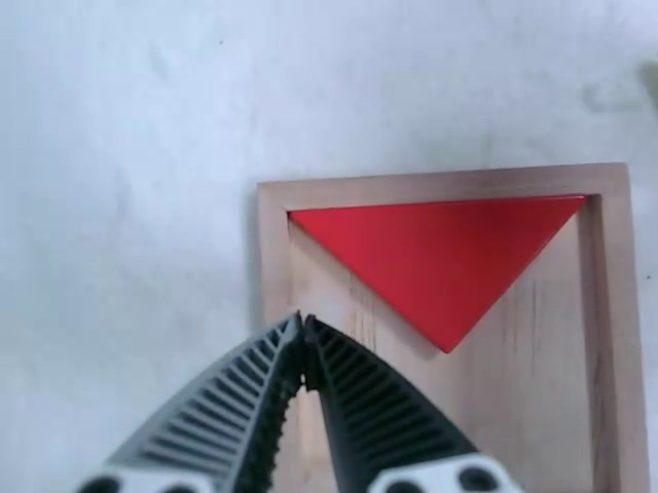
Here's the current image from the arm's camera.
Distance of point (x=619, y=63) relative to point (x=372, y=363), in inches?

6

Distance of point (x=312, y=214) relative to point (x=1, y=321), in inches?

4

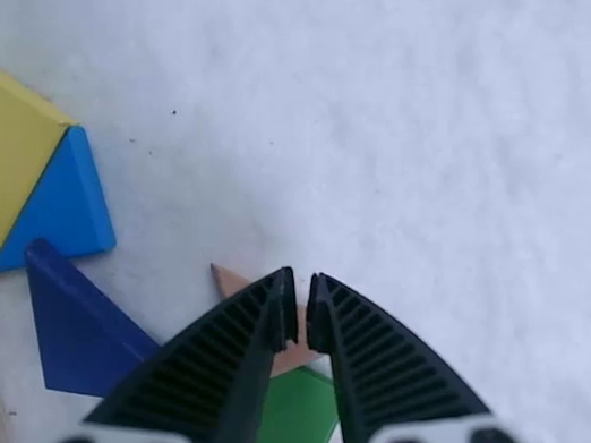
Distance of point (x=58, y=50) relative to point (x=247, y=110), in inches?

2

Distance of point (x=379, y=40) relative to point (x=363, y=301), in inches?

3

